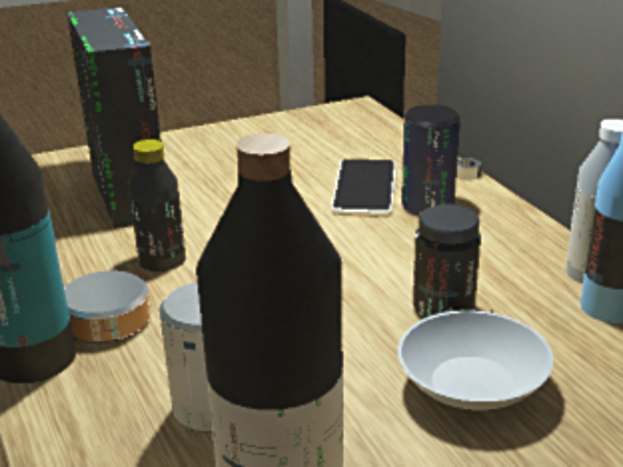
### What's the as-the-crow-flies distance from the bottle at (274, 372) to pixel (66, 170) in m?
0.780 meters

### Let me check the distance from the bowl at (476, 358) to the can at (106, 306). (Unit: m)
0.352 meters

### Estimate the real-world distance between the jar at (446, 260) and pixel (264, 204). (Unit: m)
0.386 meters

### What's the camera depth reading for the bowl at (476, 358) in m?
0.861 meters

